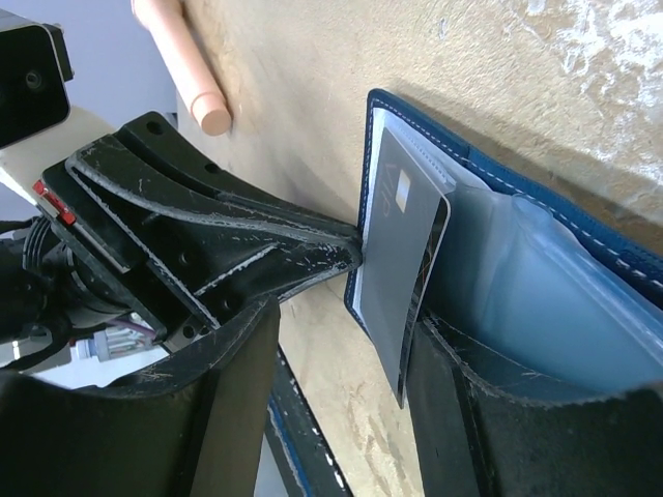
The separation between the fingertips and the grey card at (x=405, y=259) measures 35 millimeters.
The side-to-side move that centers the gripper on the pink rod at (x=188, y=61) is 128 millimeters to the left.
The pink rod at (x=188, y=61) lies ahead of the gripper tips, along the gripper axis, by 265 millimeters.
